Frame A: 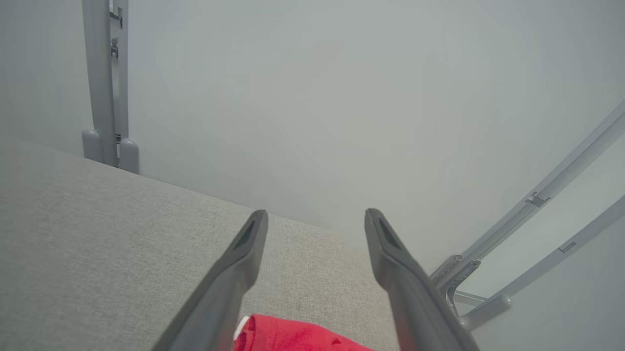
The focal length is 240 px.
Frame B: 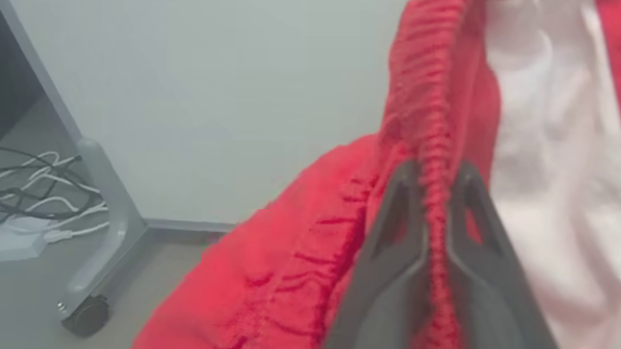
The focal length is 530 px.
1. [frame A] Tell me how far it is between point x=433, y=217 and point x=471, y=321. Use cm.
36.2
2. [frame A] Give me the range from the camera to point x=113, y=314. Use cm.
17.4
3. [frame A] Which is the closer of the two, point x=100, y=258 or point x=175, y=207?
point x=100, y=258
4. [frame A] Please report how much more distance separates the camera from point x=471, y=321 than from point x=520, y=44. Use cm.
29.5
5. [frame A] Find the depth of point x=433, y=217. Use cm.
63.3
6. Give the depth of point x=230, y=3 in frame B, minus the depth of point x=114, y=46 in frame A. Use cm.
21.6
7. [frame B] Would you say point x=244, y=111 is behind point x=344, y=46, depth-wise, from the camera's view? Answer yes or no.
Yes
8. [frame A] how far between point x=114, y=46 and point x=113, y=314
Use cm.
48.8
